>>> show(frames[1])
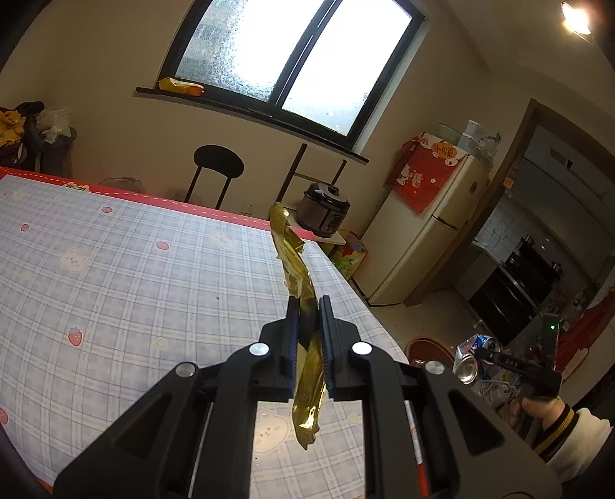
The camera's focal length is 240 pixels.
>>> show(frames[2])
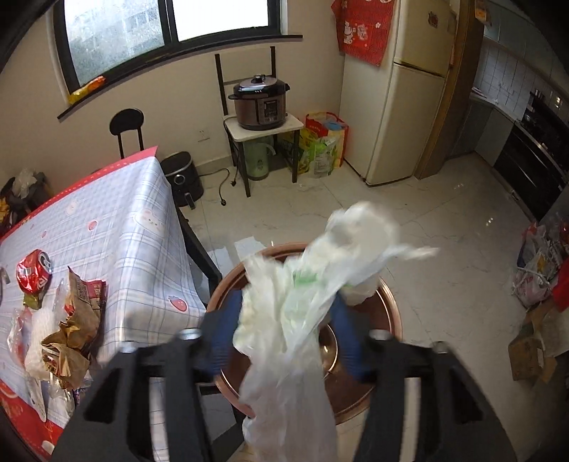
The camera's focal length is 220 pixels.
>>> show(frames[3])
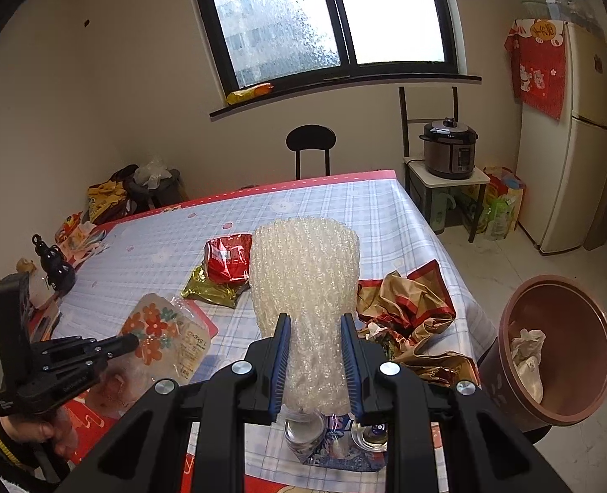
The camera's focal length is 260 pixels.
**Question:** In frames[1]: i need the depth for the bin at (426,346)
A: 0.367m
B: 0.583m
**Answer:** B

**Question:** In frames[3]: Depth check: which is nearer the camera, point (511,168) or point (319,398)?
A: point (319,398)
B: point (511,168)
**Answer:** A

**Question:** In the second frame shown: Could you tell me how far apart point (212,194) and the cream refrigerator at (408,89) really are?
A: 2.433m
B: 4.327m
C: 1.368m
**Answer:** C

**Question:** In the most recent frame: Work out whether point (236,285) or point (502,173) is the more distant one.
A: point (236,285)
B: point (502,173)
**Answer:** B

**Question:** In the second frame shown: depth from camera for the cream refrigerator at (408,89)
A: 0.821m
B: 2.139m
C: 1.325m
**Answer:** A

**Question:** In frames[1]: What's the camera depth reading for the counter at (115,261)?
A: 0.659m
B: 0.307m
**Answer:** B

